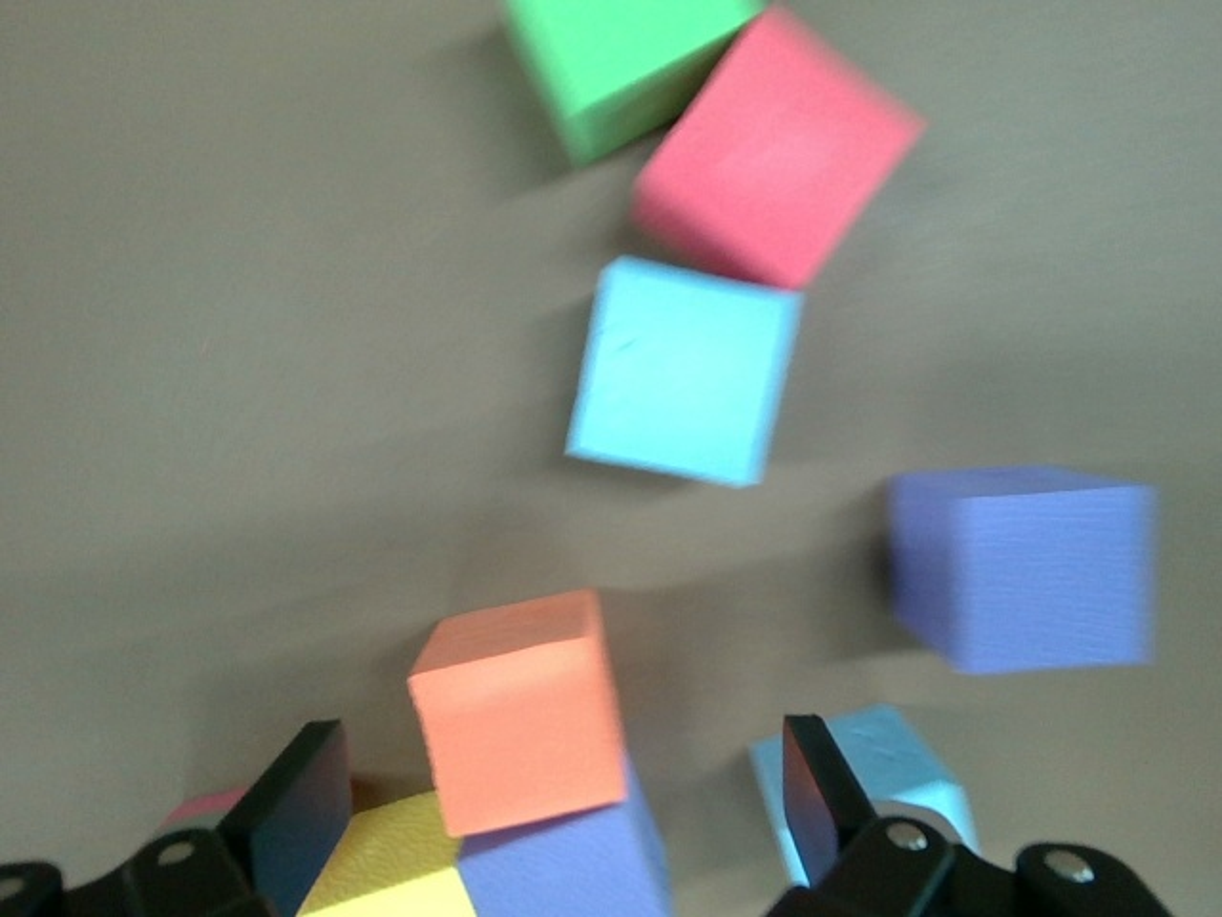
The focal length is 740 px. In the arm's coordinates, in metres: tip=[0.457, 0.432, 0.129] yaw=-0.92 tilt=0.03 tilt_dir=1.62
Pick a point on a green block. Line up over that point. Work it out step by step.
Green block: pixel (617, 67)
Where the gripper would land: (592, 576)
Offset right in the image: about 0.013 m
Offset up in the image: about 0.171 m
Image right, in the arm's axes = (cos(yaw), sin(yaw)) = (cos(-0.92), sin(-0.92)) = (0.606, -0.796)
Image up, in the arm's axes = (-sin(yaw), cos(yaw)) = (0.796, 0.606)
Move = offset right * image right + offset up * image up = 0.013 * (0.606, -0.796) + 0.171 * (0.796, 0.606) = (0.144, 0.093) m
Target = tip + move = (0.457, 0.432) + (0.144, 0.093) = (0.601, 0.525) m
Length of the move = sqrt(0.144^2 + 0.093^2) = 0.171 m
Lined up already (within 0.02 m)? 0.171 >= 0.02, so no
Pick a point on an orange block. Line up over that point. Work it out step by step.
Orange block: pixel (510, 686)
Where the gripper would land: (592, 576)
Offset right in the image: about -0.025 m
Offset up in the image: about -0.021 m
Image right, in the arm's axes = (cos(yaw), sin(yaw)) = (cos(-0.92), sin(-0.92)) = (0.606, -0.796)
Image up, in the arm's axes = (-sin(yaw), cos(yaw)) = (0.796, 0.606)
Move = offset right * image right + offset up * image up = -0.025 * (0.606, -0.796) + (-0.021) * (0.796, 0.606) = (-0.032, 0.007) m
Target = tip + move = (0.457, 0.432) + (-0.032, 0.007) = (0.425, 0.439) m
Length of the move = sqrt((-0.032)^2 + 0.007^2) = 0.033 m
Lined up already (within 0.02 m)? 0.033 >= 0.02, so no
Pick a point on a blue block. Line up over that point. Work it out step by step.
Blue block: pixel (690, 348)
Where the gripper would land: (592, 576)
Offset right in the image: about 0.035 m
Offset up in the image: about 0.087 m
Image right, in the arm's axes = (cos(yaw), sin(yaw)) = (cos(-0.92), sin(-0.92)) = (0.606, -0.796)
Image up, in the arm's axes = (-sin(yaw), cos(yaw)) = (0.796, 0.606)
Move = offset right * image right + offset up * image up = 0.035 * (0.606, -0.796) + 0.087 * (0.796, 0.606) = (0.090, 0.025) m
Target = tip + move = (0.457, 0.432) + (0.090, 0.025) = (0.547, 0.457) m
Length of the move = sqrt(0.090^2 + 0.025^2) = 0.093 m
Lined up already (within 0.02 m)? 0.093 >= 0.02, so no
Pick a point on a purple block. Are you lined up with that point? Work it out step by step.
Purple block: pixel (596, 860)
Where the gripper would land: (592, 576)
Offset right in the image: about 0.003 m
Offset up in the image: about -0.082 m
Image right, in the arm's axes = (cos(yaw), sin(yaw)) = (cos(-0.92), sin(-0.92)) = (0.606, -0.796)
Image up, in the arm's axes = (-sin(yaw), cos(yaw)) = (0.796, 0.606)
Move = offset right * image right + offset up * image up = 0.003 * (0.606, -0.796) + (-0.082) * (0.796, 0.606) = (-0.063, -0.052) m
Target = tip + move = (0.457, 0.432) + (-0.063, -0.052) = (0.394, 0.380) m
Length of the move = sqrt((-0.063)^2 + (-0.052)^2) = 0.082 m
Lined up (within 0.02 m)? 0.082 >= 0.02, so no
